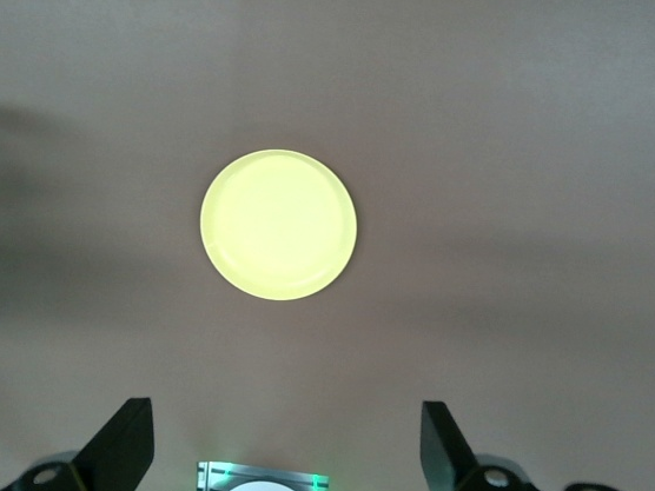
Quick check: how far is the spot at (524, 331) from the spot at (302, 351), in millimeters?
293 mm

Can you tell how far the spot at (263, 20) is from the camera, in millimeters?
495 mm

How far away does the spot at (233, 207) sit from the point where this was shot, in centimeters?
54.9 cm

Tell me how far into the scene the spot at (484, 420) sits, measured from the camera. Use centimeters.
63.3 cm

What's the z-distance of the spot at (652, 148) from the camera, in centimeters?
52.4 cm

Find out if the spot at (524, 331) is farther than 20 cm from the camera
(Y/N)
Y

